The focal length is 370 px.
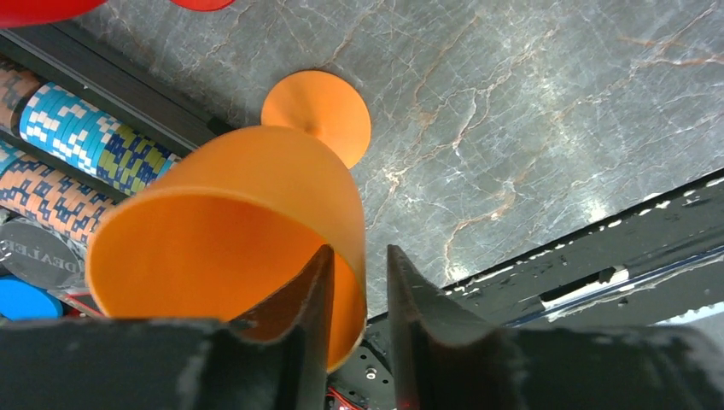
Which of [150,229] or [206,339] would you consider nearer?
[206,339]

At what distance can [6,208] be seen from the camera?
232 mm

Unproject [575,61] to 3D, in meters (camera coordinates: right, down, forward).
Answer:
(0.127, -0.088, 0.223)

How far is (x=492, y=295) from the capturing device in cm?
31.4

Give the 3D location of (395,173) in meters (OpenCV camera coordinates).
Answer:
(0.020, -0.023, 0.267)

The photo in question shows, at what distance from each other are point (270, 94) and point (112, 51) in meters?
0.105

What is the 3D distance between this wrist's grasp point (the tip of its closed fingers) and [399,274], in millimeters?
44

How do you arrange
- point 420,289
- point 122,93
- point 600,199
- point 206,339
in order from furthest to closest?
point 600,199 → point 122,93 → point 420,289 → point 206,339

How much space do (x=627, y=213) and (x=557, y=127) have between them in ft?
0.303

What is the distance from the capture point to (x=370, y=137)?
25.4 cm

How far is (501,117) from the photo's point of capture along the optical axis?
9.54 inches

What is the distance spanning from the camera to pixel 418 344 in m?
0.065

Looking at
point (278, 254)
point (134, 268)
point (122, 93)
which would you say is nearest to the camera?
point (134, 268)

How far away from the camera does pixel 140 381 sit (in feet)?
0.102

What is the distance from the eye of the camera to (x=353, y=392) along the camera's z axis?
37.9 cm

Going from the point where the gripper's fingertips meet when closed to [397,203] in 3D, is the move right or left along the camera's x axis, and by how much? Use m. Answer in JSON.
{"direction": "right", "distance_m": 0.024}

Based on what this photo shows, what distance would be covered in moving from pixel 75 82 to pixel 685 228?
16.16 inches

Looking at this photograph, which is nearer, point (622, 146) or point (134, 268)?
point (134, 268)

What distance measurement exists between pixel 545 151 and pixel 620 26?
0.268 feet

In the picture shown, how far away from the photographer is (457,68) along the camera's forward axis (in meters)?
0.230

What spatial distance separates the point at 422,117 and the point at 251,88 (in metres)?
0.115

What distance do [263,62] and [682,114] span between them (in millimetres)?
270

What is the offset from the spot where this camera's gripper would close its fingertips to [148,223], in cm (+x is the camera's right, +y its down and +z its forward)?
(-7.2, -1.3, -2.7)

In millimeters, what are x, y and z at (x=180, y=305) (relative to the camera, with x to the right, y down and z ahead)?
(-68, 36, 133)

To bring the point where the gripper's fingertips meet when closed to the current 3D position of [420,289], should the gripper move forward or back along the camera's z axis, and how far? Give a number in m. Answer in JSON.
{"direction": "back", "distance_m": 0.054}

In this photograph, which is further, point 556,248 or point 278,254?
point 556,248

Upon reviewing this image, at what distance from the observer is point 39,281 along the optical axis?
0.261 m
